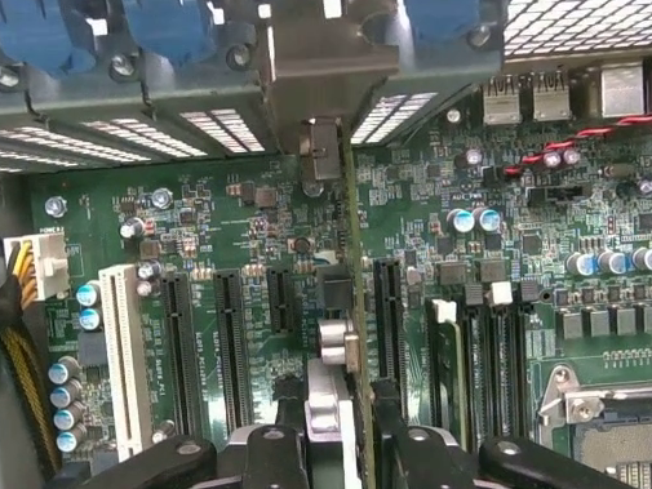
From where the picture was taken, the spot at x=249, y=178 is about 7.7 inches away.
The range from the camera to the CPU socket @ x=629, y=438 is 8.1 inches.
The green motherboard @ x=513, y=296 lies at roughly 7.5 inches from the camera.
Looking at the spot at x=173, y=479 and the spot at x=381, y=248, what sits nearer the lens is the spot at x=173, y=479.
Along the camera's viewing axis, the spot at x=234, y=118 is 4.4 inches out.
